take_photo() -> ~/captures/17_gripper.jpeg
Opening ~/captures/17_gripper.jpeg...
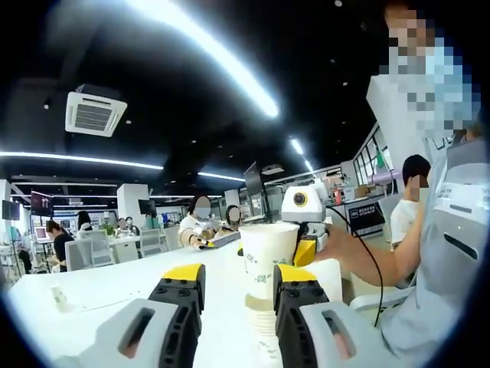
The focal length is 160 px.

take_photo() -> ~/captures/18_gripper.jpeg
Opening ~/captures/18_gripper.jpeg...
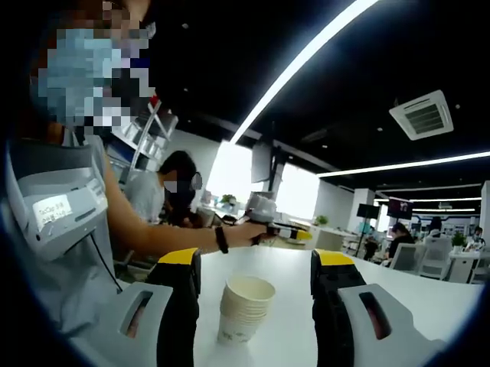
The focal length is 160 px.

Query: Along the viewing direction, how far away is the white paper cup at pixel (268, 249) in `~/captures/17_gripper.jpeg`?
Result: 0.15 m.
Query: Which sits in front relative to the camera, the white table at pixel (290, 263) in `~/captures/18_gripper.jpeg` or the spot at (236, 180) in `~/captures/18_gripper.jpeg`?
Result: The white table at pixel (290, 263) in `~/captures/18_gripper.jpeg`.
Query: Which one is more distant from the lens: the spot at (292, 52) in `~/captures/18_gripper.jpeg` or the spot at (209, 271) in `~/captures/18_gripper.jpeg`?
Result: The spot at (292, 52) in `~/captures/18_gripper.jpeg`.
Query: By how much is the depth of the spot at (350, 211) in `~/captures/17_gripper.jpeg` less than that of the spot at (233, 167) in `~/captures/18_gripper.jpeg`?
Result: 2.79 m.
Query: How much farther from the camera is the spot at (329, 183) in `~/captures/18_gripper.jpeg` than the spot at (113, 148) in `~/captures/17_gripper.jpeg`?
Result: 3.43 m.
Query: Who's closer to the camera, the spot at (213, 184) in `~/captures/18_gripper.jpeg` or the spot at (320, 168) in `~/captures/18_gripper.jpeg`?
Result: The spot at (213, 184) in `~/captures/18_gripper.jpeg`.
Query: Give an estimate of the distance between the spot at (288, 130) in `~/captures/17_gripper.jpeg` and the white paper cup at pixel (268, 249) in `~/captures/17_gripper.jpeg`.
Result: 4.10 m.
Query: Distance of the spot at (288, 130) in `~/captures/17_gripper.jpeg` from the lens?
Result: 3.77 m.
